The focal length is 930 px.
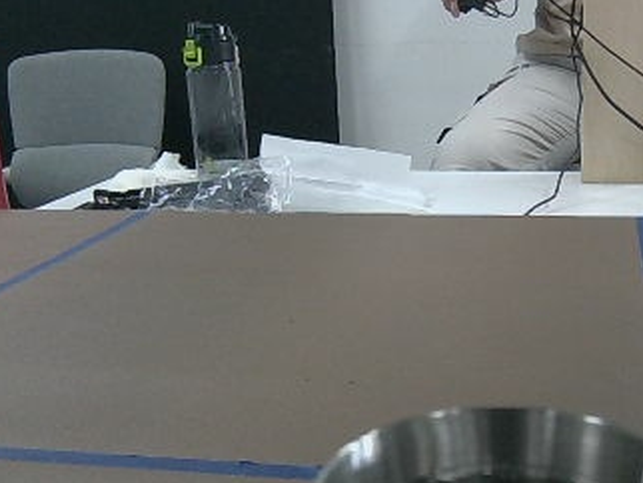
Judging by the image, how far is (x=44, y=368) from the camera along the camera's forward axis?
47.6cm

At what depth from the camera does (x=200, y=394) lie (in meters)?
0.429

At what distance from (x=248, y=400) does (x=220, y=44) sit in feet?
2.787

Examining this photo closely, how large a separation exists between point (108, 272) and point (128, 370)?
177mm

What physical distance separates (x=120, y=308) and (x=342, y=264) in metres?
0.143

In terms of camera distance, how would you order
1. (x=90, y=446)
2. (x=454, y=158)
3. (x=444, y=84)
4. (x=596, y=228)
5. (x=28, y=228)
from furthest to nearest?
1. (x=444, y=84)
2. (x=454, y=158)
3. (x=28, y=228)
4. (x=596, y=228)
5. (x=90, y=446)

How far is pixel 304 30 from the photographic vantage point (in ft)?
8.310

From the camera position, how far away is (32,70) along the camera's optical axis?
100.01 inches

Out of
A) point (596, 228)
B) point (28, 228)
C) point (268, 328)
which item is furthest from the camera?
point (28, 228)

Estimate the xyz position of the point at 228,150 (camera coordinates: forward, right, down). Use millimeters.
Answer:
(1235, -119, -117)

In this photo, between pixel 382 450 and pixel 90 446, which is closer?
pixel 382 450

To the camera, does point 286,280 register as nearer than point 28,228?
Yes

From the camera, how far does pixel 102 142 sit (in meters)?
2.573

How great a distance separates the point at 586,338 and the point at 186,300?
0.236m

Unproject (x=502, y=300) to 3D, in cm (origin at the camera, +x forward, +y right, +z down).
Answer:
(52.0, 10.3, 3.3)

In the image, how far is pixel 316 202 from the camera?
3.785ft

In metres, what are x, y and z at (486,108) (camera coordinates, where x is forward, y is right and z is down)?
(1.545, 0.275, -0.222)

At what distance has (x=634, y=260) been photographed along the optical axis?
576 mm

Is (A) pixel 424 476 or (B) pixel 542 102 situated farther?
(B) pixel 542 102

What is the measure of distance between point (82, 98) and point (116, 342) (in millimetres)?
2152

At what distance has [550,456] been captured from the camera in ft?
0.420

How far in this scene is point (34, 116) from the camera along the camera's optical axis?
2.572m

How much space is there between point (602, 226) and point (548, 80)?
39.57 inches
